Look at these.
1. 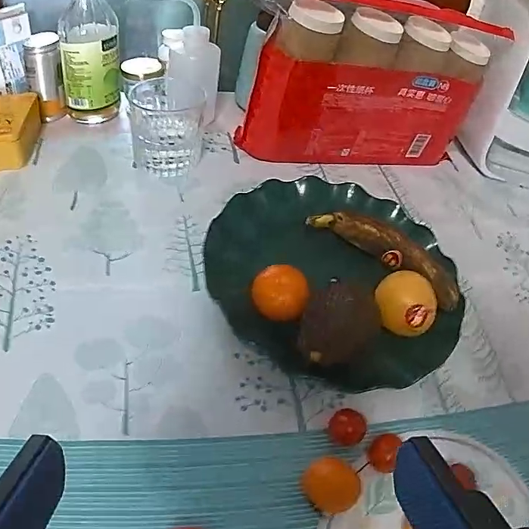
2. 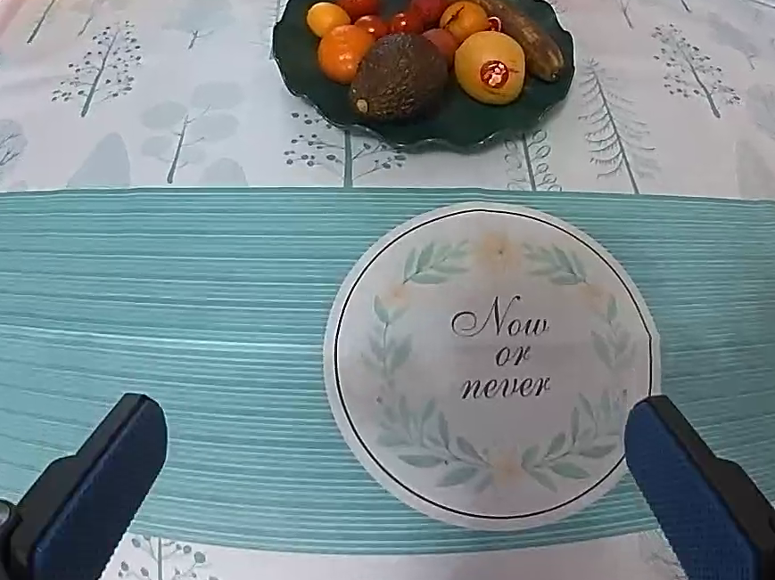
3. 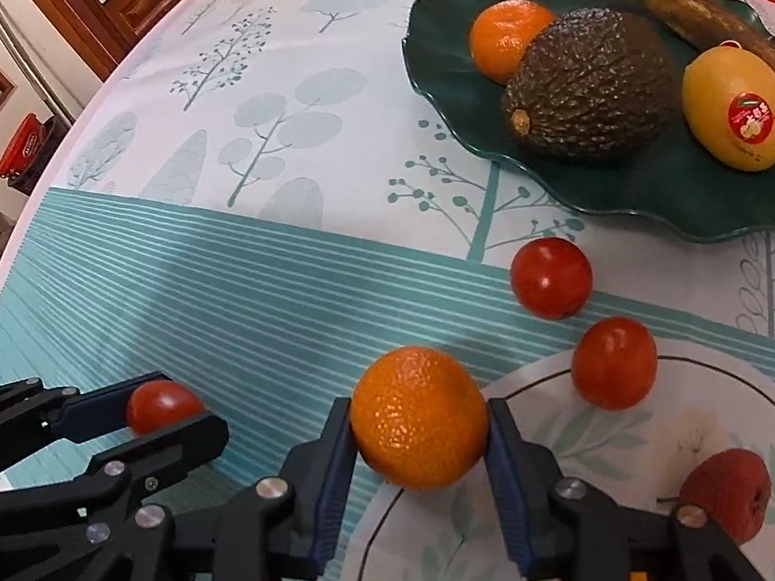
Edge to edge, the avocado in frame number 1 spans 55 millimetres.
